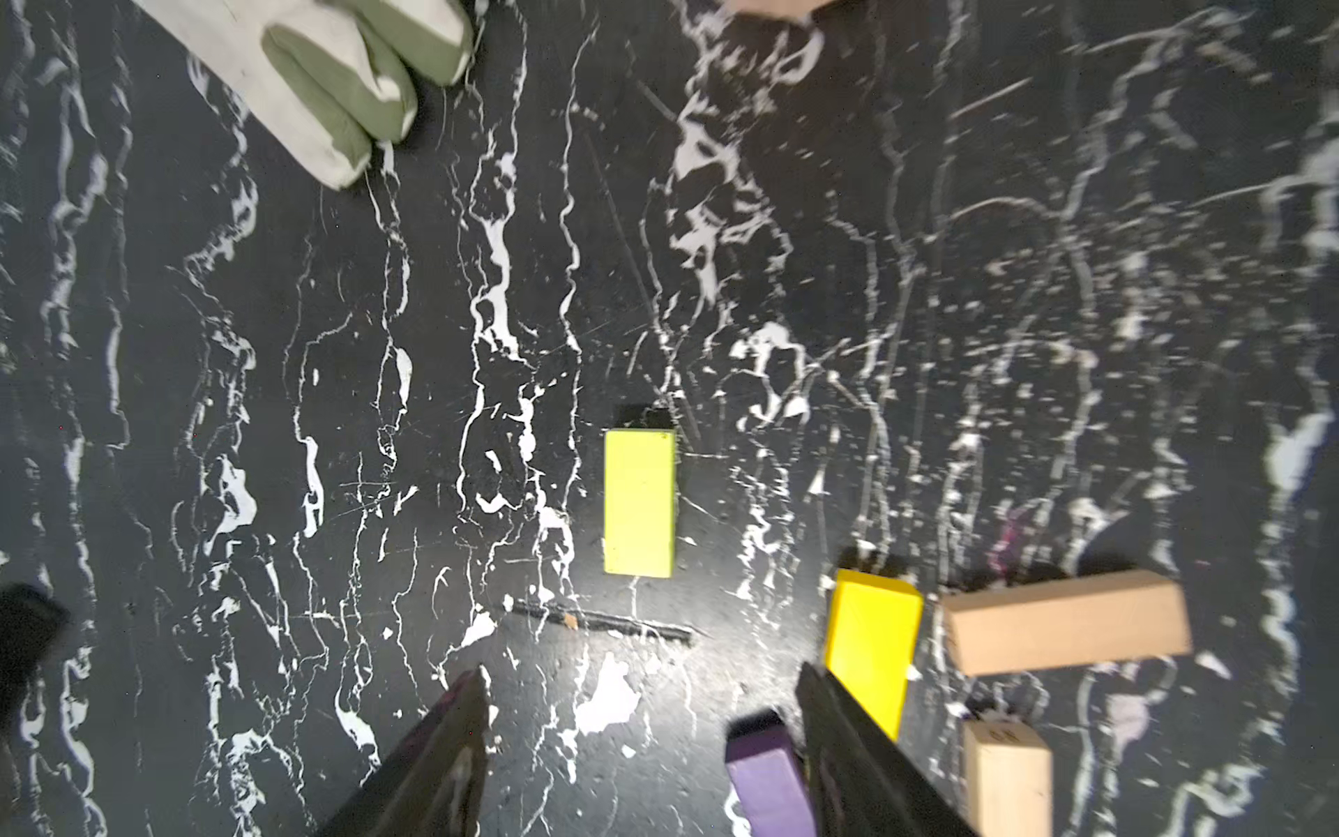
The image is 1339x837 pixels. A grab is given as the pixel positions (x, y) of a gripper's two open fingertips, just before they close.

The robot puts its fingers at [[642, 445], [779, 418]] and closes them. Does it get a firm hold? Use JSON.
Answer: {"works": false, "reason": "finger_hits_object"}

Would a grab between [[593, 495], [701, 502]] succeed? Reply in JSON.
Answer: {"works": true}

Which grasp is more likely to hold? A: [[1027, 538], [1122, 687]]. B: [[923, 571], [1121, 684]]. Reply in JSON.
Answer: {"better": "A", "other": "blocked"}

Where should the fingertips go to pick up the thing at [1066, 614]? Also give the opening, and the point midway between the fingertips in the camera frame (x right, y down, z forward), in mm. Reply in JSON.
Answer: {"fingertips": [[1036, 555], [1058, 678]], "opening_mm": 48, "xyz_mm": [159, 72, 187]}

